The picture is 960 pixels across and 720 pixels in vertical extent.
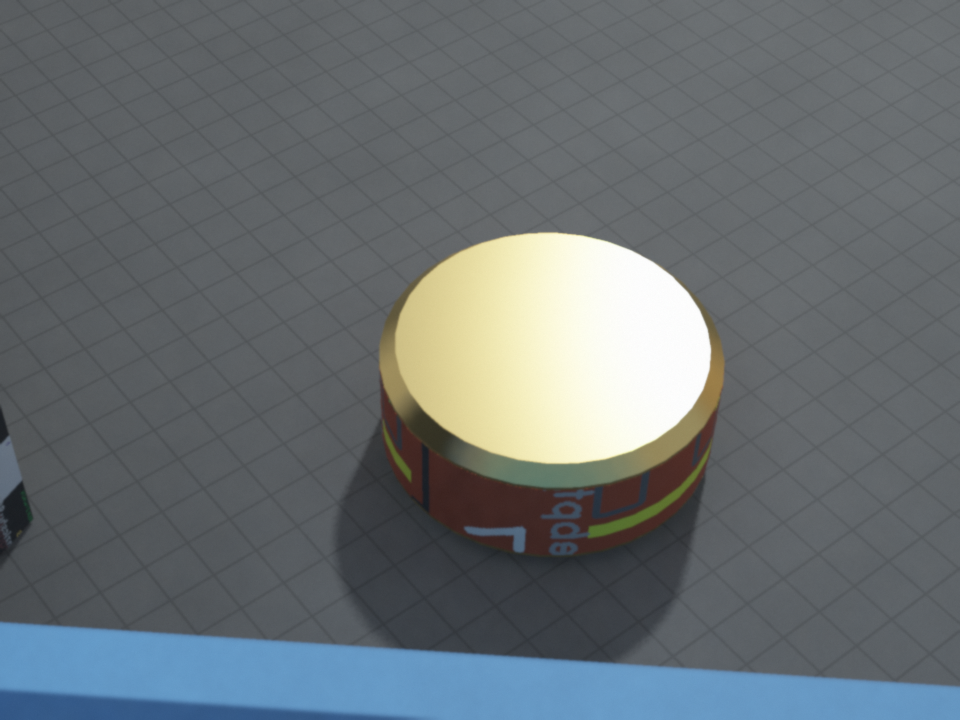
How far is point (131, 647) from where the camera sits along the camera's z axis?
0.638 ft

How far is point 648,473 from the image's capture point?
39.4 centimetres

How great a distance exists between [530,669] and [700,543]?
0.750 feet

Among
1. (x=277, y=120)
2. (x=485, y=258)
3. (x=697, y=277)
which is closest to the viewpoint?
(x=485, y=258)

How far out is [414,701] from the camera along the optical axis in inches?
7.49

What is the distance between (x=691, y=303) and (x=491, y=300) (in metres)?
0.05

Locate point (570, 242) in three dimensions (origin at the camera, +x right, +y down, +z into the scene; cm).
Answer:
(2.3, -3.0, 43.8)

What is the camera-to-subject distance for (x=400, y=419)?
403 millimetres

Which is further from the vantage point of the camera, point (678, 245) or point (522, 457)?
point (678, 245)

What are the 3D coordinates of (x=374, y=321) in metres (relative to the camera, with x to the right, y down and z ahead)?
(-0.029, -0.011, 0.466)

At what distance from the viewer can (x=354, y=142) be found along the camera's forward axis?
0.52 metres

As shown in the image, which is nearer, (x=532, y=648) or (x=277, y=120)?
(x=532, y=648)

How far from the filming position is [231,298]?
0.47m

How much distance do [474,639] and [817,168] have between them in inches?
7.82

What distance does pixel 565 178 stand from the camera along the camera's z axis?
1.665 feet

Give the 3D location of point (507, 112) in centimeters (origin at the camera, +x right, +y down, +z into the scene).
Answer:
(0.9, -7.7, 52.8)

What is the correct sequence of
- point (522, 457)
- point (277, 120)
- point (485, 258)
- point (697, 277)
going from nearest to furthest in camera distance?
point (522, 457) → point (485, 258) → point (697, 277) → point (277, 120)

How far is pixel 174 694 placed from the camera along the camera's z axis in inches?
7.49

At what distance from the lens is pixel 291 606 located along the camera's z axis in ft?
1.32

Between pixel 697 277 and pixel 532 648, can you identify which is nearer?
pixel 532 648

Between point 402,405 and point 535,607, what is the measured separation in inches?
2.27

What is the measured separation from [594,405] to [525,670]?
0.21m
